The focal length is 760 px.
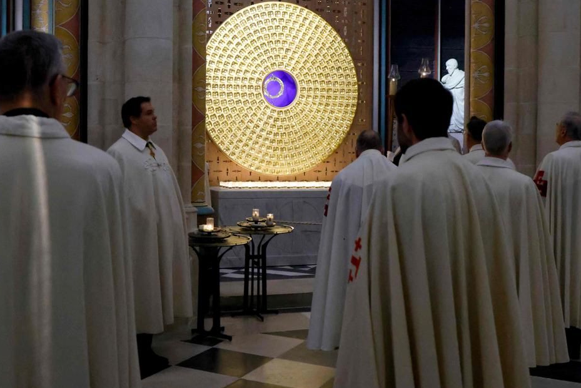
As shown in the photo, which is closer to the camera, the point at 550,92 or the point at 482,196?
the point at 482,196

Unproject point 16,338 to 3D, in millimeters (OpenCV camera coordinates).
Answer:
(-643, 338, 1766)

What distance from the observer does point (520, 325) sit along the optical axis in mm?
2328

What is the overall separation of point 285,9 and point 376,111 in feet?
14.3

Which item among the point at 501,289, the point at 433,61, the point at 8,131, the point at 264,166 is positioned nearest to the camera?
the point at 8,131

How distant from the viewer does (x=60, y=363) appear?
1.78 m

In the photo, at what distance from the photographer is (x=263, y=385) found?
4516 mm

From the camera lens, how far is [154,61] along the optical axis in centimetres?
592

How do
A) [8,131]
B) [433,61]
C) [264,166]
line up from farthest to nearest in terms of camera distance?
[433,61] → [264,166] → [8,131]

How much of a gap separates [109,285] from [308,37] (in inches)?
332

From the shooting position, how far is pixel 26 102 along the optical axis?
181cm

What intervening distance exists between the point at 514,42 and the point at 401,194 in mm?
5462

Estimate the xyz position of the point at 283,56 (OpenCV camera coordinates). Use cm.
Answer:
(-9, -179, 987)

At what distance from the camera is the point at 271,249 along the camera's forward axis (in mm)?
9524

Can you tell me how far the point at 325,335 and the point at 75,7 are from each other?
3.47m

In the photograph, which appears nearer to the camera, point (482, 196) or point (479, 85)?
point (482, 196)

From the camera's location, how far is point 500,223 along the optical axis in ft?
7.84

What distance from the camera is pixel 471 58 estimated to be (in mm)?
7474

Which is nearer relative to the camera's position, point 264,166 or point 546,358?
point 546,358

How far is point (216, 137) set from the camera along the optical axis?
9416mm

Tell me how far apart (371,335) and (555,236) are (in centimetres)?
346

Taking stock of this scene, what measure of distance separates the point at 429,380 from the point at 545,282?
8.36 ft

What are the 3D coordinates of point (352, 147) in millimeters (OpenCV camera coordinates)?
(836, -628, 10231)
